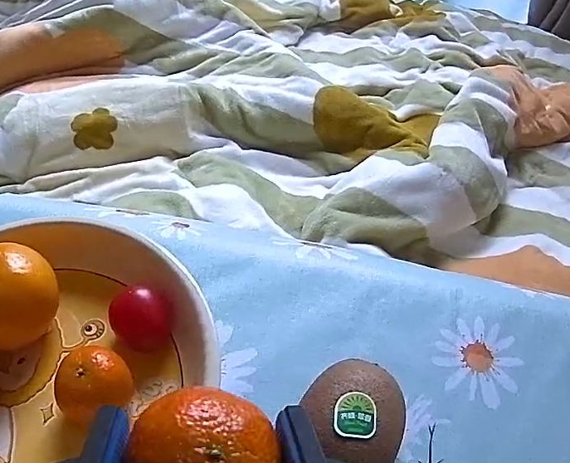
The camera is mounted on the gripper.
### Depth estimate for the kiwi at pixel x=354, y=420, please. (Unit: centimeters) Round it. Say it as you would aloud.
twenty centimetres

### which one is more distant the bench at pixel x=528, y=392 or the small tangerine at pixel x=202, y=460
the bench

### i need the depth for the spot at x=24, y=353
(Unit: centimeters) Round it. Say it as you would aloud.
twenty-four centimetres

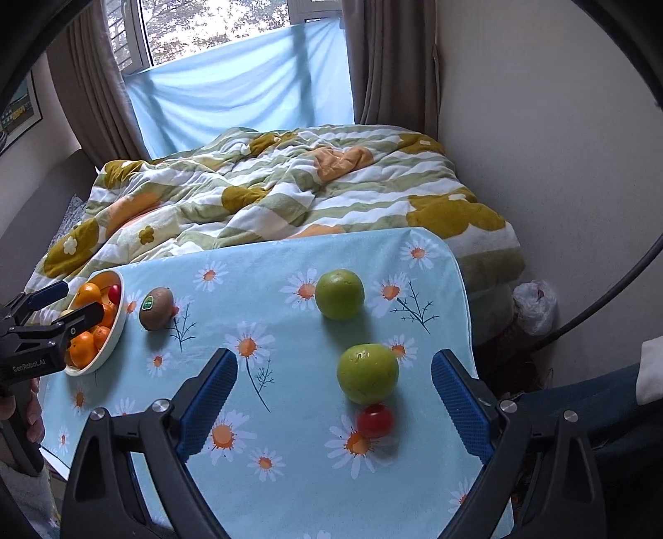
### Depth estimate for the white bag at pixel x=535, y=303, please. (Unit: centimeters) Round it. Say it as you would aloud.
fifty-three centimetres

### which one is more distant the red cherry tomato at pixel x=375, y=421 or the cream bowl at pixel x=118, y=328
the cream bowl

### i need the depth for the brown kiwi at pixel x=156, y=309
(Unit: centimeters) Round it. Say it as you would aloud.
twenty-seven centimetres

